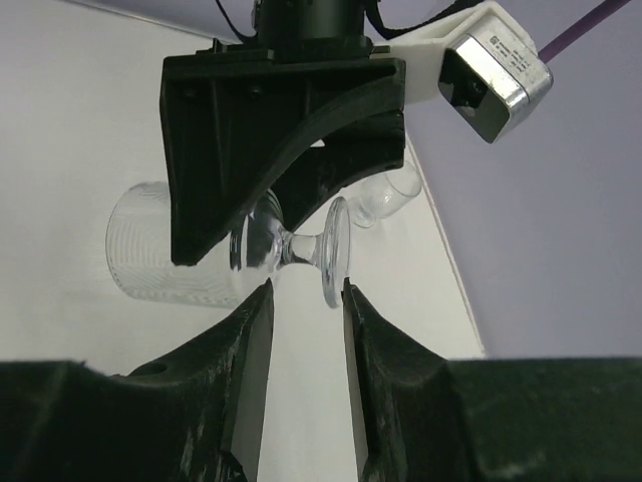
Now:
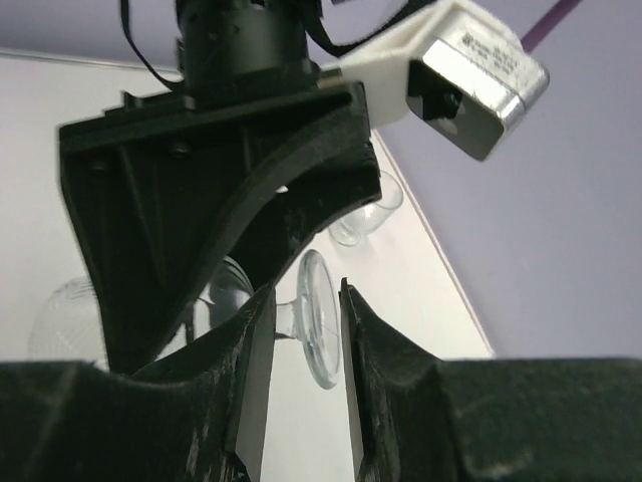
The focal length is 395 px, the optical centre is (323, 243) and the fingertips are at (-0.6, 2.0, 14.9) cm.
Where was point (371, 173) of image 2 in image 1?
[398, 142]
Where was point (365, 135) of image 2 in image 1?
[400, 103]
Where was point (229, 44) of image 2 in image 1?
[302, 13]
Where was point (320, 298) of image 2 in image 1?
[340, 239]
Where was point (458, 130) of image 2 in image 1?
[476, 112]
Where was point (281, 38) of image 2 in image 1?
[345, 15]
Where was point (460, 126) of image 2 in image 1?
[478, 109]
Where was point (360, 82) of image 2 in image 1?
[403, 61]
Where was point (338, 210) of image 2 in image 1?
[364, 169]
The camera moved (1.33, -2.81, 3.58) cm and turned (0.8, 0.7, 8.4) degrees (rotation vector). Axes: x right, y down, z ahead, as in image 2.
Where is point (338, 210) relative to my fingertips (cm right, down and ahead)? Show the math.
Same point in image 1: (364, 169)
Lens distortion: small
With the camera's turn undone = (364, 169) rotated by (-0.8, -0.7, -8.4) degrees = (348, 170)
Disparity in y = 170 - 210 = -40 px
Pixels from centre = 170 - 243 = -73 px
Depth = (focal length × move down - pixels from centre × move ahead) / disparity = (395 × (-2.81) - (-73) × 3.58) / (-40) = (-1109.95 - (-261.34)) / (-40) = -848.61 / (-40) = 21.2 cm
Right of the camera = (x - centre x) × depth / focal length = (338 - 323) × 21.2 / 395 = 0.8 cm
Down from the camera = (y - centre y) × depth / focal length = (210 - 243) × 21.2 / 395 = -1.8 cm
From the fingertips = (right, down, depth) - fingertips = (0.8, -1.8, 21.2) - (-0.6, 2.0, 14.9) = (1.4, -3.8, 6.3) cm
Would closing now pinch that exact spot? no
